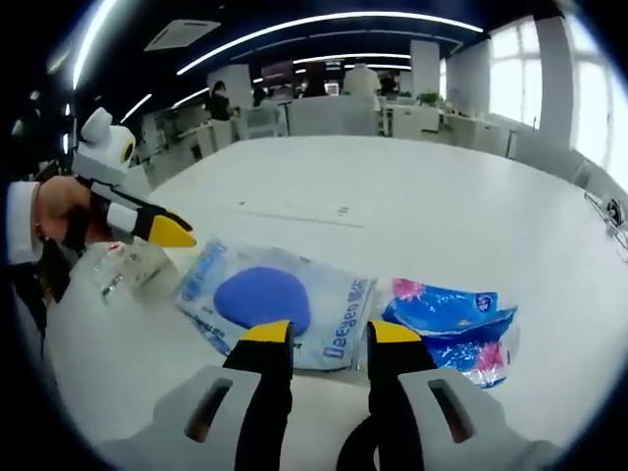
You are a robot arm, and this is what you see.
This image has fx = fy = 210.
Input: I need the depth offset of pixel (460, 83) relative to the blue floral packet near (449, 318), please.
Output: about 3324 mm
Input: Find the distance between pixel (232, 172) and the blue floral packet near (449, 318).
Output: about 615 mm
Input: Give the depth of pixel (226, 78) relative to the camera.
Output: about 3508 mm
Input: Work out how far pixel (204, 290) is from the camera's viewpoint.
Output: about 205 mm
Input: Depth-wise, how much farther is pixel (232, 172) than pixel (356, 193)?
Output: about 180 mm
